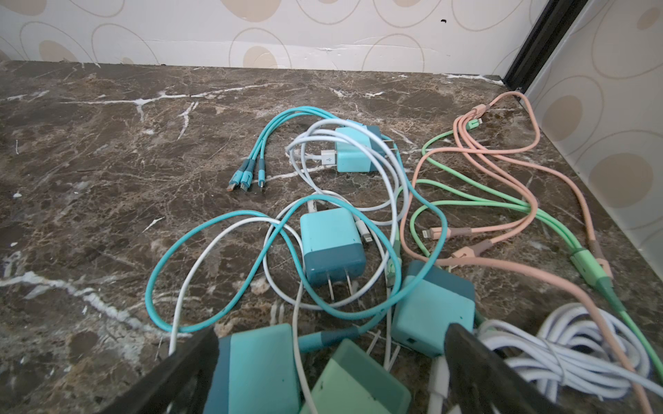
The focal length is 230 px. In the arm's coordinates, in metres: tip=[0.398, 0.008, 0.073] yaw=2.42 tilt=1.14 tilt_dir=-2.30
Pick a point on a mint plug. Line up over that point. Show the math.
Mint plug: at (355, 380)
Going straight down, the gripper lands at: (330, 354)
Gap right in the picture ≈ 0.012 m
Gap up in the picture ≈ -0.011 m
Picture right, in the arm's axes = (cos(yaw), sin(yaw)) = (cos(2.42), sin(2.42)) = (-0.751, 0.661)
Picture up, in the arm's axes = (-sin(yaw), cos(yaw)) = (-0.661, -0.751)
Move = gap right · picture right + gap up · picture up = 0.012 · (-0.751, 0.661) + (-0.011) · (-0.661, -0.751) = (-0.002, 0.016) m
Goal = tip + move = (0.398, 0.008) + (-0.002, 0.016) = (0.396, 0.024) m
Length of the move = √((-0.002)² + 0.016²) = 0.016 m
Lined up before the move (within 0.02 m)? 0.016 < 0.02, so yes
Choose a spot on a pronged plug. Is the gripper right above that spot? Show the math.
Pronged plug: at (332, 247)
Going straight down, the gripper lands at: (330, 354)
Gap right in the picture ≈ 0.000 m
Gap up in the picture ≈ 0.057 m
Picture right, in the arm's axes = (cos(yaw), sin(yaw)) = (cos(2.42), sin(2.42)) = (-0.751, 0.661)
Picture up, in the arm's axes = (-sin(yaw), cos(yaw)) = (-0.661, -0.751)
Move = gap right · picture right + gap up · picture up = 0.000 · (-0.751, 0.661) + 0.057 · (-0.661, -0.751) = (-0.038, -0.043) m
Goal = tip + move = (0.398, 0.008) + (-0.038, -0.043) = (0.360, -0.035) m
Length of the move = √((-0.038)² + (-0.043)²) = 0.057 m
Lined up (within 0.02 m)? 0.057 ≥ 0.02, so no
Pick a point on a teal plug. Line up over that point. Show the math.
Teal plug: at (261, 368)
Going straight down, the gripper lands at: (330, 354)
Gap right in the picture ≈ -0.036 m
Gap up in the picture ≈ -0.006 m
Picture right, in the arm's axes = (cos(yaw), sin(yaw)) = (cos(2.42), sin(2.42)) = (-0.751, 0.661)
Picture up, in the arm's axes = (-sin(yaw), cos(yaw)) = (-0.661, -0.751)
Move = gap right · picture right + gap up · picture up = -0.036 · (-0.751, 0.661) + (-0.006) · (-0.661, -0.751) = (0.031, -0.019) m
Goal = tip + move = (0.398, 0.008) + (0.031, -0.019) = (0.429, -0.011) m
Length of the move = √(0.031² + (-0.019)²) = 0.036 m
Lined up before the move (within 0.02 m)? 0.036 ≥ 0.02, so no
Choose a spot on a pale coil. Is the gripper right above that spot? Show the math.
Pale coil: at (573, 348)
Going straight down, the gripper lands at: (330, 354)
Gap right in the picture ≈ 0.152 m
Gap up in the picture ≈ 0.007 m
Picture right, in the arm's axes = (cos(yaw), sin(yaw)) = (cos(2.42), sin(2.42)) = (-0.751, 0.661)
Picture up, in the arm's axes = (-sin(yaw), cos(yaw)) = (-0.661, -0.751)
Move = gap right · picture right + gap up · picture up = 0.152 · (-0.751, 0.661) + 0.007 · (-0.661, -0.751) = (-0.119, 0.095) m
Goal = tip + move = (0.398, 0.008) + (-0.119, 0.095) = (0.279, 0.103) m
Length of the move = √((-0.119)² + 0.095²) = 0.152 m
Lined up (within 0.02 m)? 0.152 ≥ 0.02, so no
